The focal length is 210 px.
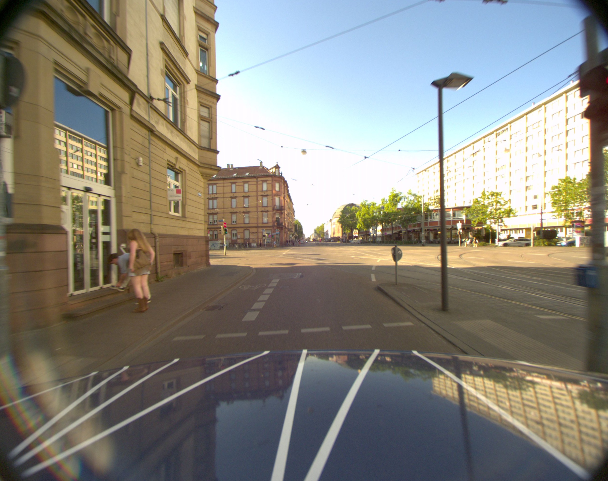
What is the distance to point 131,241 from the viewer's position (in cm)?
439

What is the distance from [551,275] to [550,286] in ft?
14.8

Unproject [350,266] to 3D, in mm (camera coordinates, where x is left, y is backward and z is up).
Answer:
(-3187, -14914, -1636)

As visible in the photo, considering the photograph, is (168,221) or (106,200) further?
(168,221)

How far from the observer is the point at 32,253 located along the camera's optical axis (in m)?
3.53

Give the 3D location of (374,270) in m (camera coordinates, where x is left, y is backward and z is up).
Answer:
(-4.14, -12.70, -1.65)

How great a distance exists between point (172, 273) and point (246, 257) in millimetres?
11446

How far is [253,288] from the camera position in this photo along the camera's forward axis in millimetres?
7520

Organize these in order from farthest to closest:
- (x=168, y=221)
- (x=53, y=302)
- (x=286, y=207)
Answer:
(x=286, y=207)
(x=168, y=221)
(x=53, y=302)

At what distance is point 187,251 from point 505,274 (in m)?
16.3

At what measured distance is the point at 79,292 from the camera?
4531 millimetres

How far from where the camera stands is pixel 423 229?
4353cm

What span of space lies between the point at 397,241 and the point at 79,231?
7102 cm

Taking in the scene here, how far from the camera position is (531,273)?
11.8 m

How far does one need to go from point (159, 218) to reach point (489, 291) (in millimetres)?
12341

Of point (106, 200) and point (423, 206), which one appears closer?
point (106, 200)

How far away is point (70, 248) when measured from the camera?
14.4 ft

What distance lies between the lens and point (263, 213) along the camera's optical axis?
164ft

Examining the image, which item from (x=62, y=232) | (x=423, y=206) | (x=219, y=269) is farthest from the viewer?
(x=423, y=206)

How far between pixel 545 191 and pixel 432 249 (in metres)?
39.6

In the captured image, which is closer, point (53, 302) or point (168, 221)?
point (53, 302)

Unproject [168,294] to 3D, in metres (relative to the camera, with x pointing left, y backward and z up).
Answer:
(4.14, -6.46, -1.56)

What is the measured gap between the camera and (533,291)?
7479 mm
